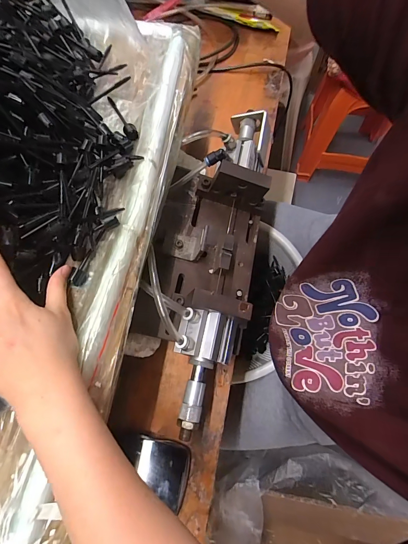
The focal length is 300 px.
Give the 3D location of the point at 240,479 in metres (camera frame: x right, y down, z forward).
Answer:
(0.074, 0.416, 0.598)

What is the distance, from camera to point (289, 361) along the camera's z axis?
30.7 centimetres

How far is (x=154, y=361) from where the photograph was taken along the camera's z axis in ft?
1.384

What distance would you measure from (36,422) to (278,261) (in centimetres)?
57.7

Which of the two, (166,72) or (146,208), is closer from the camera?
(146,208)

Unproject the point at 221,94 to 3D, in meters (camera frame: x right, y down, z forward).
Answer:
(0.034, -0.340, 0.570)

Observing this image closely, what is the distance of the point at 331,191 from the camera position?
1298 mm

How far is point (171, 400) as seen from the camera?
15.64 inches

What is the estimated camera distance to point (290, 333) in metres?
0.304

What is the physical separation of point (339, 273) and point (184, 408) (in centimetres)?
21.4

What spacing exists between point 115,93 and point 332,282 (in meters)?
0.360

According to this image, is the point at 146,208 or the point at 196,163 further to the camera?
the point at 196,163

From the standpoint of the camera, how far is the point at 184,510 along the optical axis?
351 mm

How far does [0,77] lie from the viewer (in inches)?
12.21

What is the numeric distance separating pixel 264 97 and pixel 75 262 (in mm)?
481

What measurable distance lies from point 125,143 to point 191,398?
298 millimetres

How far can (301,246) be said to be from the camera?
0.638 metres

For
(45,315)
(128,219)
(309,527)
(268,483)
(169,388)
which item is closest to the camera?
(45,315)

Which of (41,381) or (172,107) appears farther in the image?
(172,107)

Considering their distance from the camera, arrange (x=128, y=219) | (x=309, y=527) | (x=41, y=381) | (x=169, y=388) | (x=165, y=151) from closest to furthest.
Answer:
(x=41, y=381) < (x=128, y=219) < (x=165, y=151) < (x=169, y=388) < (x=309, y=527)

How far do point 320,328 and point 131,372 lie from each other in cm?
26.9

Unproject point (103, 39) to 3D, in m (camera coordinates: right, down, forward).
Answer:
(-0.144, -0.332, 0.424)

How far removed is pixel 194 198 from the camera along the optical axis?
1.434 ft
